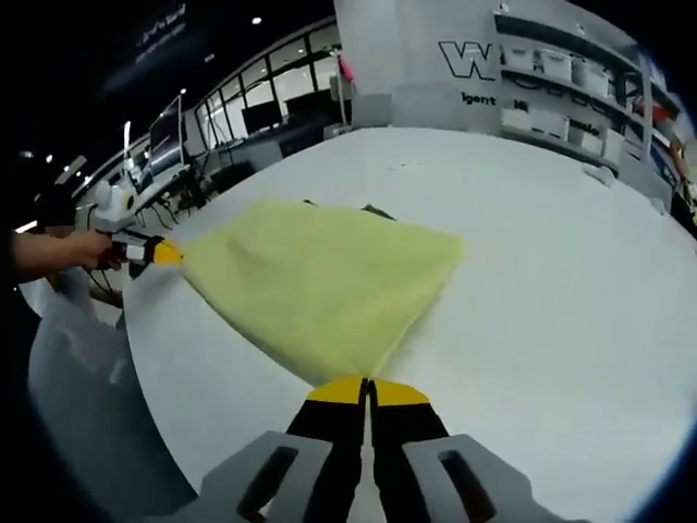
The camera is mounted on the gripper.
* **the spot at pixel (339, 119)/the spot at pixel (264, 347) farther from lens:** spot at pixel (339, 119)
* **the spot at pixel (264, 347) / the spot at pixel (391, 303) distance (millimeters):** 113
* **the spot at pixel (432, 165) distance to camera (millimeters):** 452
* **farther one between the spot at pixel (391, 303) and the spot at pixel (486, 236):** spot at pixel (486, 236)
